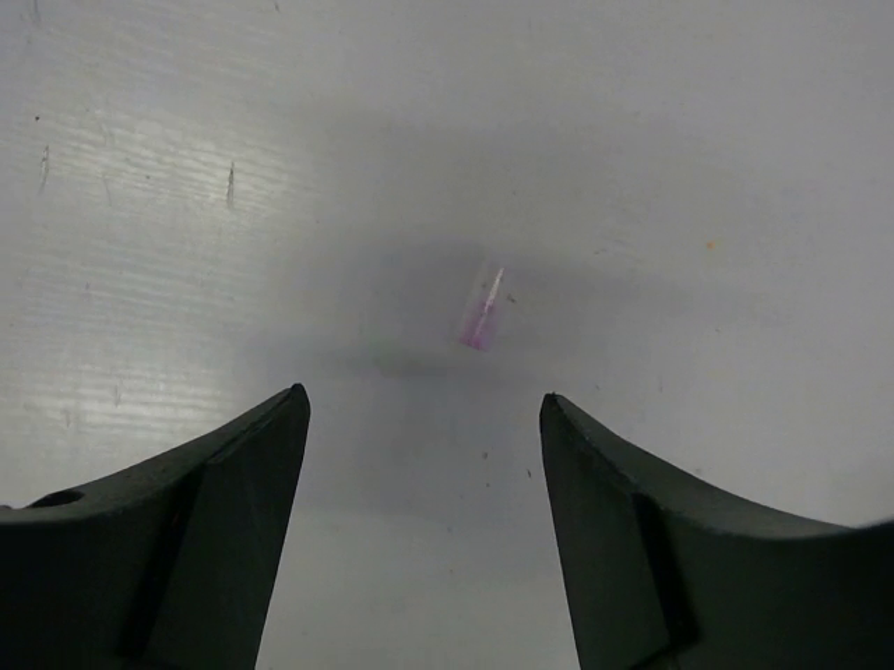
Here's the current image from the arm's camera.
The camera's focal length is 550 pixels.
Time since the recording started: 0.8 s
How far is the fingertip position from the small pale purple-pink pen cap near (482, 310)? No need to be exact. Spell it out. four inches
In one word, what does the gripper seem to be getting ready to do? Grasping
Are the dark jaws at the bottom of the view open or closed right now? Open, with nothing between them
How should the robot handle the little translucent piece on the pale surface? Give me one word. Gently
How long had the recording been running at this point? The recording had been running for 0.8 s.
